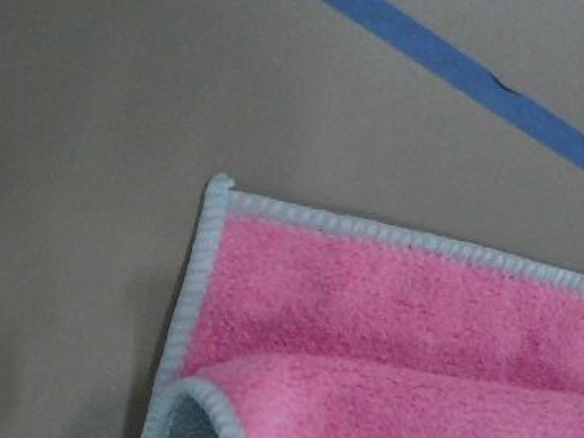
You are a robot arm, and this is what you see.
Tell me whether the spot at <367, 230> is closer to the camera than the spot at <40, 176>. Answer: no
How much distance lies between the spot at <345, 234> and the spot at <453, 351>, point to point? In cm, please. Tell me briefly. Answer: roughly 5.3cm
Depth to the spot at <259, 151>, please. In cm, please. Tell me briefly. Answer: 19.7cm or so.
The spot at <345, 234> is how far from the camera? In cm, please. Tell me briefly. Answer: I'd say 20.7cm.
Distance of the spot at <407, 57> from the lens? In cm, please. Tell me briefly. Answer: Close to 21.1cm.
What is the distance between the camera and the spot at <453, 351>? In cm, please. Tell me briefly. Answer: Roughly 22.6cm from the viewpoint.
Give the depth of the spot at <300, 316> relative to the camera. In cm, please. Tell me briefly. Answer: The camera is 20.5cm from the spot at <300, 316>.
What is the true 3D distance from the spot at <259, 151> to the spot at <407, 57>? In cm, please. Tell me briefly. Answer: Around 5.2cm.
